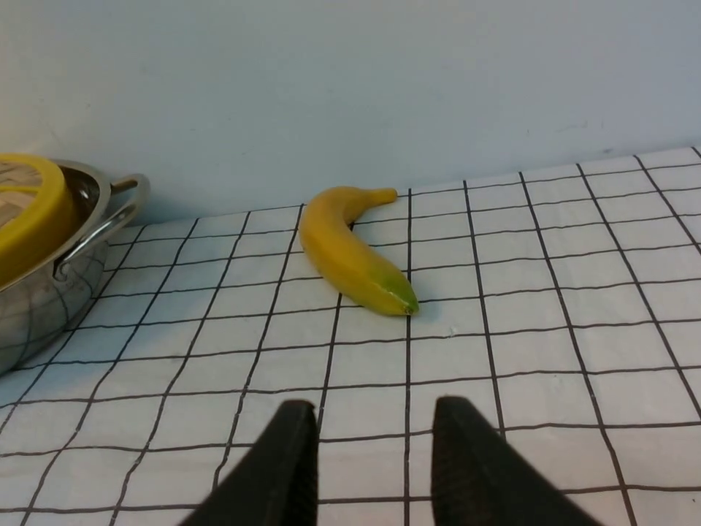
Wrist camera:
Order the spot at pixel <243, 359> and the spot at pixel <282, 101> by distance to the camera: which is closest?
1: the spot at pixel <282, 101>
2: the spot at pixel <243, 359>
2
how far between the spot at pixel <222, 187> and the spot at pixel <432, 153>
1: 9.2 centimetres
2: 13.0 centimetres
3: 18.2 centimetres
4: 25.6 centimetres
3
Report the depth value at the spot at pixel <222, 187>.
1: 96.5 centimetres
2: 57.4 centimetres
2
Estimate how far from the lens the spot at pixel <278, 388> is.
1: 74.4 centimetres
2: 38.1 centimetres
2
